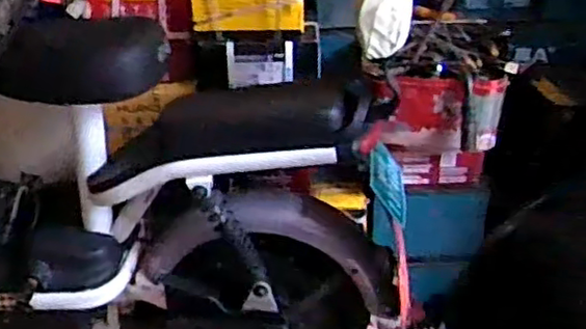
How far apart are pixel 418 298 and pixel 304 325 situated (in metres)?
0.39

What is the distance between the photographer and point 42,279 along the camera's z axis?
1.13 metres

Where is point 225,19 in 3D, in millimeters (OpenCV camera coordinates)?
(-116, -251, 1178)

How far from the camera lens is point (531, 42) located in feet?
5.16

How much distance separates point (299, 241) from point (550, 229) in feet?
1.58

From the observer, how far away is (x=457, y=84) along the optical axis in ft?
3.75

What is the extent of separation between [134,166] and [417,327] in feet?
2.28

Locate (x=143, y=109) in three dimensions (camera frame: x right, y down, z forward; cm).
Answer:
(-28.0, -10.3, 128.2)

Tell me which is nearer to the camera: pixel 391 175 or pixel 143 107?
pixel 391 175

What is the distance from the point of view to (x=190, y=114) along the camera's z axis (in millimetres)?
1068

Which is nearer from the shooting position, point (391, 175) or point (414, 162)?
point (391, 175)

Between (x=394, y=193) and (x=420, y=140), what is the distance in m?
0.14

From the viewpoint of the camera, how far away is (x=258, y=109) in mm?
1047

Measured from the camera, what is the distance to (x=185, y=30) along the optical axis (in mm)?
1218

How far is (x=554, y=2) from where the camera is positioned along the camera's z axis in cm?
151.5

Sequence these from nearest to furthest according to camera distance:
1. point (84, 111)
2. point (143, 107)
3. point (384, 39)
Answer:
point (384, 39) < point (84, 111) < point (143, 107)

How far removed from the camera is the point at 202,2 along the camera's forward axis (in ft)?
3.84

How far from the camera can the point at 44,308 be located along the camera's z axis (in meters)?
1.13

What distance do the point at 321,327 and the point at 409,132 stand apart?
0.37 metres

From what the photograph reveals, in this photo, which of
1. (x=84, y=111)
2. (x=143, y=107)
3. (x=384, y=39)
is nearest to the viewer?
(x=384, y=39)

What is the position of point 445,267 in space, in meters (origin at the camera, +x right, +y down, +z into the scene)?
(0.312, 0.210, 1.422)

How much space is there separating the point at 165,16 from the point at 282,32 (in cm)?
21.1
